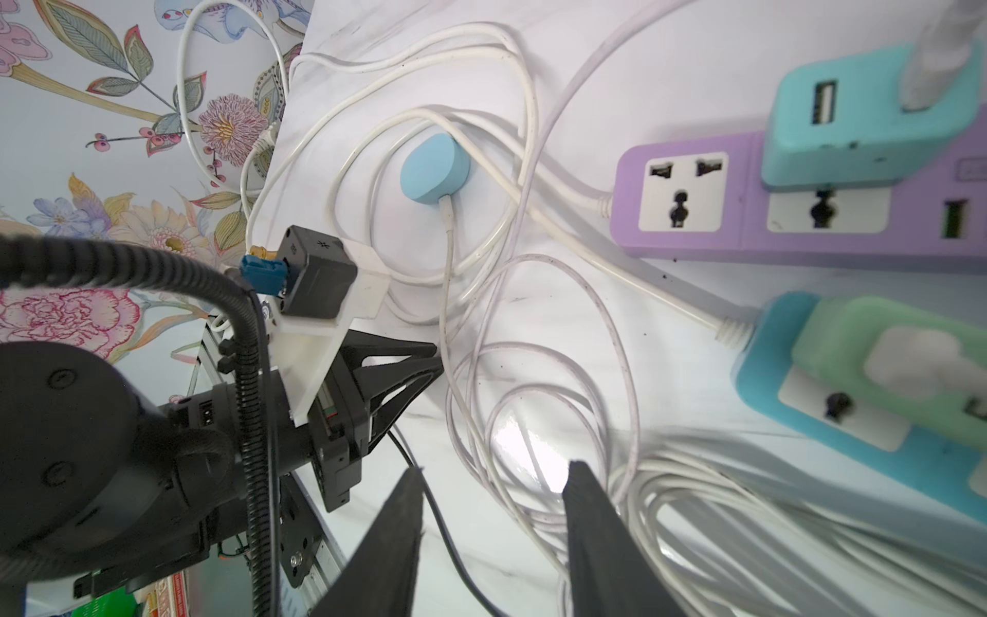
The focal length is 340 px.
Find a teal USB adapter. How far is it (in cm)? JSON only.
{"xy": [865, 123], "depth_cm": 9.7}
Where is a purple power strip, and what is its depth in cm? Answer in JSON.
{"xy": [747, 214], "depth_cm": 14.6}
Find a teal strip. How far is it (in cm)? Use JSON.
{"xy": [854, 416], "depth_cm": 12.3}
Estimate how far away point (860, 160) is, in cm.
10.4
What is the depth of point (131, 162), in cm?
45.0
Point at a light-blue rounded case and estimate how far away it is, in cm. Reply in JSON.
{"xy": [435, 167], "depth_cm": 27.0}
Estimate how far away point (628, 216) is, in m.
0.17
